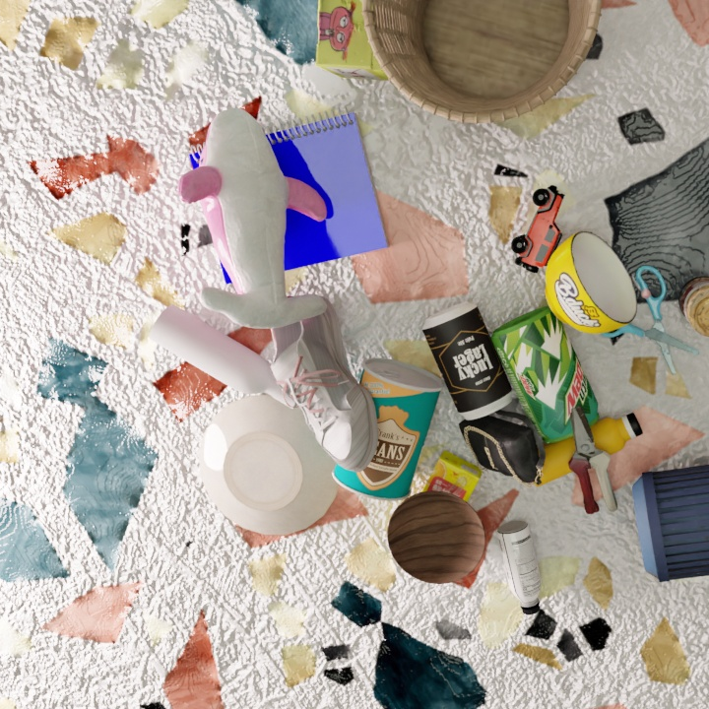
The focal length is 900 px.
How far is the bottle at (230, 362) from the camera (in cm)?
112.1
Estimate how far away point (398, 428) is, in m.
1.04
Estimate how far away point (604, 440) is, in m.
1.07
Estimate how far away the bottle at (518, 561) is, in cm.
113.2
